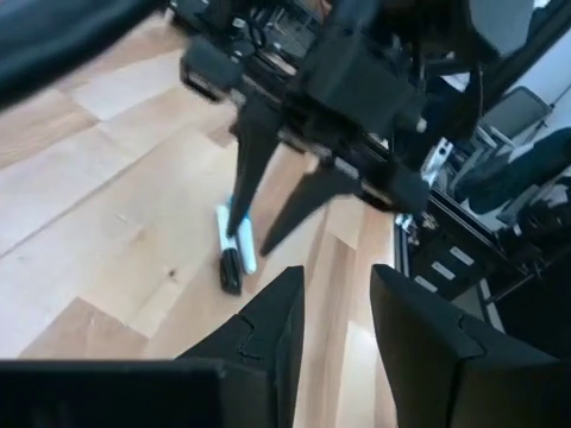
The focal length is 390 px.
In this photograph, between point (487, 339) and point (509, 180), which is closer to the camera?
point (487, 339)

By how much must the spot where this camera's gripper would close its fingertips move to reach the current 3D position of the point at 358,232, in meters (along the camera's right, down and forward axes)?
(0.070, 0.002, 0.341)

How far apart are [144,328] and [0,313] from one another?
0.225ft

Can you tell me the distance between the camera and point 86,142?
30.4 centimetres

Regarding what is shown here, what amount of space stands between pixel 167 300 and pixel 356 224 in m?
0.269

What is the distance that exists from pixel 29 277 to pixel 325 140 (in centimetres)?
18.7

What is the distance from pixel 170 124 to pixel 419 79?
0.254 metres

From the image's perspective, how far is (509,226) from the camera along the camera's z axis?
65.8cm

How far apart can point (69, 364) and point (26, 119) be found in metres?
0.310

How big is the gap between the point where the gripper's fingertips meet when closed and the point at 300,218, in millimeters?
155

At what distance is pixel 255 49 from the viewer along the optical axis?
588mm

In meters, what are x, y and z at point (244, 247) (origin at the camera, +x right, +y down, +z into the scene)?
(-0.032, 0.027, 0.309)

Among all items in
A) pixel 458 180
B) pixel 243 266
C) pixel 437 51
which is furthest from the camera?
pixel 458 180

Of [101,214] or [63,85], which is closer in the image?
[101,214]

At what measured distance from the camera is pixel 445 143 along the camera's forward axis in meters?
0.559

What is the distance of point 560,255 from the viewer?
1.996ft

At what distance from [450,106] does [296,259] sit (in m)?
0.360

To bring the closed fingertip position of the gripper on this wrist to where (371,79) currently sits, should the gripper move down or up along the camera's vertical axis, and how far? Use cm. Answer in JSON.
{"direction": "up", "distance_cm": 8.9}

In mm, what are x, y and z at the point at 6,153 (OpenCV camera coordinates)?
(-179, -39, 256)

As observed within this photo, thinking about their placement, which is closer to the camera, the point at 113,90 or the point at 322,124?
the point at 322,124

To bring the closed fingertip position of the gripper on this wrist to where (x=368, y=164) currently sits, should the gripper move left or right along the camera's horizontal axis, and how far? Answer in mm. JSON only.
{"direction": "right", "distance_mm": 42}

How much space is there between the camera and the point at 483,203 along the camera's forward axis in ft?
7.197

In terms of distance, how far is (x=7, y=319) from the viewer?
7.56 inches

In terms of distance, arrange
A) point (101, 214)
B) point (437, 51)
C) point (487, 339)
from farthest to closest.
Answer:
1. point (101, 214)
2. point (437, 51)
3. point (487, 339)

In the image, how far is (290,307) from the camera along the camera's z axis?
0.256ft

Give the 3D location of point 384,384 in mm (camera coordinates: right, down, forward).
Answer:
(80, 137, 303)

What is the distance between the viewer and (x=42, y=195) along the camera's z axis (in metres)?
0.250
